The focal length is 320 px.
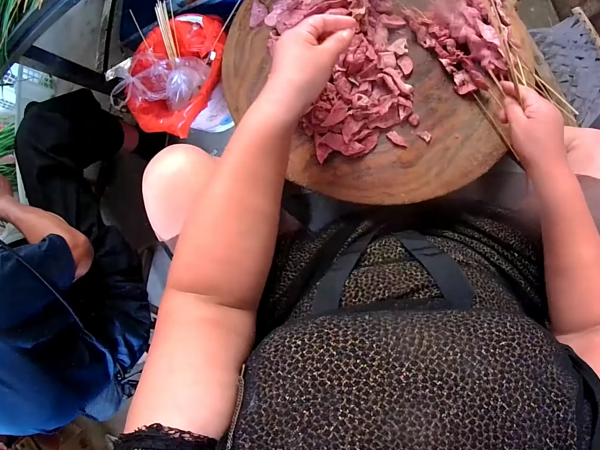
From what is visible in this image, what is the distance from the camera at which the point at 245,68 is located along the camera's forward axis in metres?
0.427

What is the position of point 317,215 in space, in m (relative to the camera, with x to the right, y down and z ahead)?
(0.044, -0.023, 0.784)

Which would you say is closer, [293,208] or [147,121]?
[147,121]

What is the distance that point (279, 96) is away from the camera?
0.894 feet

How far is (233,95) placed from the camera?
0.438 meters

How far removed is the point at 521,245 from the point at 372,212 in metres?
0.225

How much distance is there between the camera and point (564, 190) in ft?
0.778

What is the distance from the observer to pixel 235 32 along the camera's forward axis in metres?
0.429

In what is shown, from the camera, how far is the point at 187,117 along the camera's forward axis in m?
0.563

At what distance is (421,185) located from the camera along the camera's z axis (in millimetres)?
394

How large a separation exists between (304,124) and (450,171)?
20.5 centimetres

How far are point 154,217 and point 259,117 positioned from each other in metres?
0.162

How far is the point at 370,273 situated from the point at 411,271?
0.042 metres

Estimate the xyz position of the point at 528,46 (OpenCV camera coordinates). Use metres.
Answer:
(0.325, -0.271, 0.331)

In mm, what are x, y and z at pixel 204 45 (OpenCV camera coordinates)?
(-211, -351, 557)

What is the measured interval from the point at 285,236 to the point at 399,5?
366 mm

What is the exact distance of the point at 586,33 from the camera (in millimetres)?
379

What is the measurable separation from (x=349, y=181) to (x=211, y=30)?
426 mm

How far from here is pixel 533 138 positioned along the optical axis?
0.257m
